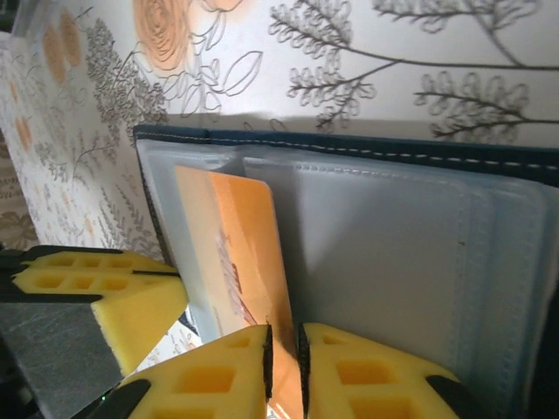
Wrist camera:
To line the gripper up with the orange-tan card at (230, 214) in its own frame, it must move 3cm up.
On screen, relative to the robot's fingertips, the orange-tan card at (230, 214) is higher.
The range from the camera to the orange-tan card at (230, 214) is 9cm.
